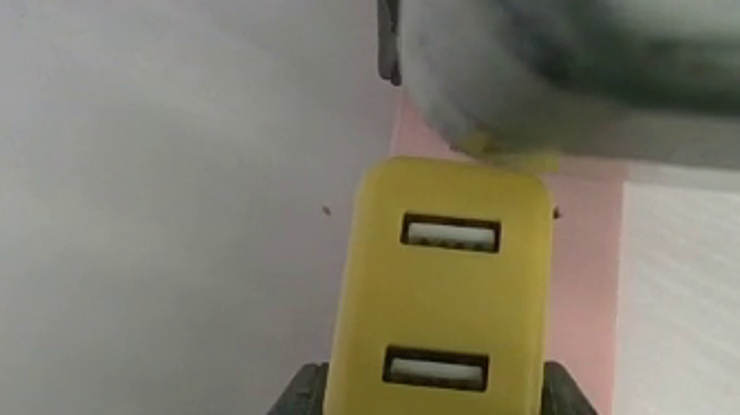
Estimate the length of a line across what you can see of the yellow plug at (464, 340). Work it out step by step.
Actual size ≈ 2.4 cm
Opposite edges: (337, 322), (541, 351)
Size in the image = √((541 − 337)² + (351 − 322)²) = 206 px
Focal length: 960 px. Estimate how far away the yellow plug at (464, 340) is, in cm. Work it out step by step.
Depth = focal length × actual size / size in the image = 960 × 2.4 / 206 = 11.2 cm
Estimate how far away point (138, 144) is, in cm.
20.9
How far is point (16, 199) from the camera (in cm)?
20.2
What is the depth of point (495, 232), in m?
0.12
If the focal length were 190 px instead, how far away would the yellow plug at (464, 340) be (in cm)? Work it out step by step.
Depth = focal length × actual size / size in the image = 190 × 2.4 / 206 = 2.2 cm
